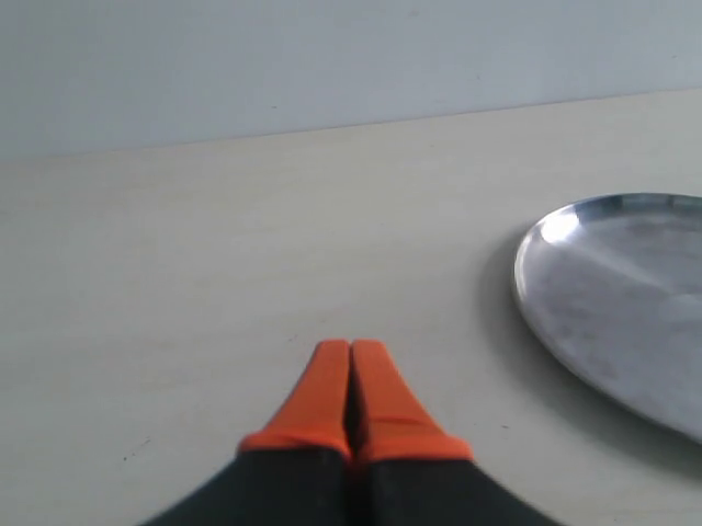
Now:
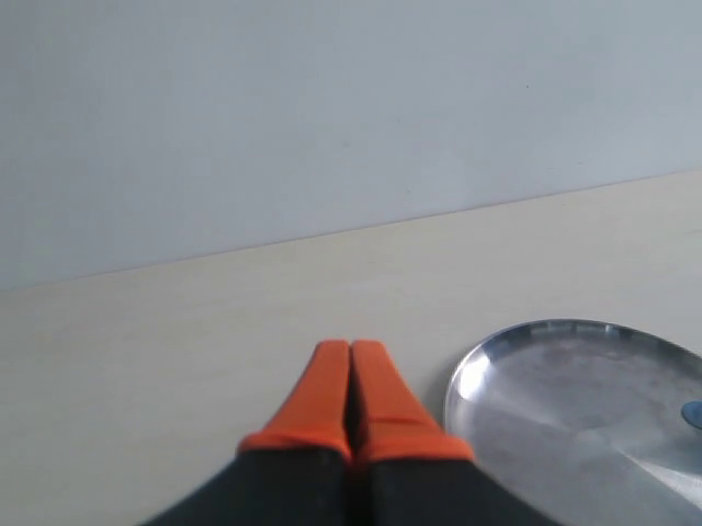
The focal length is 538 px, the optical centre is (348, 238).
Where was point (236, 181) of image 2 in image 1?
[297, 50]
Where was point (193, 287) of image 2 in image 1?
[247, 160]
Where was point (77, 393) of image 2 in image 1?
[125, 238]
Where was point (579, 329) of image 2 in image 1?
[677, 202]
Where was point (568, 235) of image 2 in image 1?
[662, 127]
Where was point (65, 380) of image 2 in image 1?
[114, 227]
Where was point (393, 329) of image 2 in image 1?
[457, 201]
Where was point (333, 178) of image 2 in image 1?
[400, 54]
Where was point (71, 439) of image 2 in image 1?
[117, 273]
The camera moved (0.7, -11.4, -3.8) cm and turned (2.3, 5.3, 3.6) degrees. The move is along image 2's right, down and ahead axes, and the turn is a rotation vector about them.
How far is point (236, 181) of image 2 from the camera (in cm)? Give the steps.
In image 1: (297, 50)
Lens distortion: small
Without the rotation = (297, 50) rotated by (-2.3, -5.3, -3.6) degrees = (236, 77)
Parallax in y = 77 - 181 = -104 px
Pixels from centre = 77 - 238 = -161 px
Depth = (focal length * move down - pixels from centre * move ahead) / parallax = (538 * (-11.4) - (-161) * (-3.8)) / (-104) = (-6133.2 - 611.8) / (-104) = -6745 / (-104) = 64.9 cm
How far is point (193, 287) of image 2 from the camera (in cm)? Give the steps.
In image 1: (247, 160)
Lens distortion: small
Without the rotation = (247, 160) rotated by (-2.3, -5.3, -3.6) degrees = (191, 189)
Parallax in y = 189 - 287 = -98 px
Pixels from centre = 189 - 238 = -49 px
Depth = (focal length * move down - pixels from centre * move ahead) / parallax = (538 * (-11.4) - (-49) * (-3.8)) / (-98) = (-6133.2 - 186.2) / (-98) = -6319.4 / (-98) = 64.5 cm
